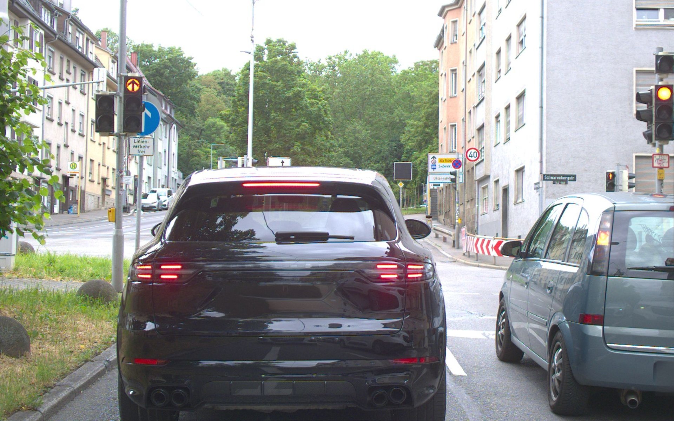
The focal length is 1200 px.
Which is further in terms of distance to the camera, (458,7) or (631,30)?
(458,7)

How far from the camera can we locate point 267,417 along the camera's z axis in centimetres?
731

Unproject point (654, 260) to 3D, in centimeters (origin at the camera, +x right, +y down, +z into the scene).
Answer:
(218, 37, 821)

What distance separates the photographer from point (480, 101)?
60304 millimetres

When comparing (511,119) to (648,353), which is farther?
(511,119)

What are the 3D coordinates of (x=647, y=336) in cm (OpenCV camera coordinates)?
(205, 85, 788)

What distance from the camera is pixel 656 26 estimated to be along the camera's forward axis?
38.0 meters

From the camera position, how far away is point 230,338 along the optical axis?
6.73 metres

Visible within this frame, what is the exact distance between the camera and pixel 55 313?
1219 cm

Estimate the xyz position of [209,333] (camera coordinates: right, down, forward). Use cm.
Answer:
(-69, 70, 661)

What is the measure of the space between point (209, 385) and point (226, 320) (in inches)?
14.0

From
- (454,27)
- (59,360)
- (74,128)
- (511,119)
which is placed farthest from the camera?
(74,128)

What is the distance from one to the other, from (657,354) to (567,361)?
0.75 metres

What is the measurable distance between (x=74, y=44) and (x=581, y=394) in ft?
239

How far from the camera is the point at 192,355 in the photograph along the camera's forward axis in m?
6.57

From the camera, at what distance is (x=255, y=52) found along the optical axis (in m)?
69.9

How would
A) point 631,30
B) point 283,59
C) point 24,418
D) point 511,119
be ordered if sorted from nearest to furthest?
point 24,418 → point 631,30 → point 511,119 → point 283,59

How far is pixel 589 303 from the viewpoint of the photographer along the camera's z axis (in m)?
7.91

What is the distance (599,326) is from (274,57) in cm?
5801

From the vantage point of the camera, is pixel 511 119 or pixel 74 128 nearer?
pixel 511 119

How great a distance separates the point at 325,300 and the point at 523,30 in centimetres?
4031

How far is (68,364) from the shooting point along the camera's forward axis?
9.40 m

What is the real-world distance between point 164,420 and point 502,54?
46353mm
